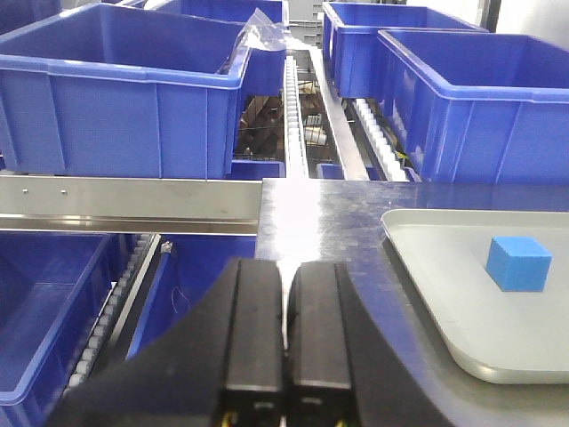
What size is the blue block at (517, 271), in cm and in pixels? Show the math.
Real size ≈ 4.7 cm
Edge pixels: (517, 291), (519, 237)
Apparent size = √((519 − 517)² + (291 − 237)²) = 54 px
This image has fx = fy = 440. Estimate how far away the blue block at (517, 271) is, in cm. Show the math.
Distance from the camera = focal length × real size ÷ apparent size = 440 × 4.7 ÷ 54 = 38.3 cm
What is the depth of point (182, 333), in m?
0.085
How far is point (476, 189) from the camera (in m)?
0.619
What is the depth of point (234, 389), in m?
0.073
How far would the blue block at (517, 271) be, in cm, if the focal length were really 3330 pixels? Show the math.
Distance from the camera = focal length × real size ÷ apparent size = 3330 × 4.7 ÷ 54 = 289.8 cm
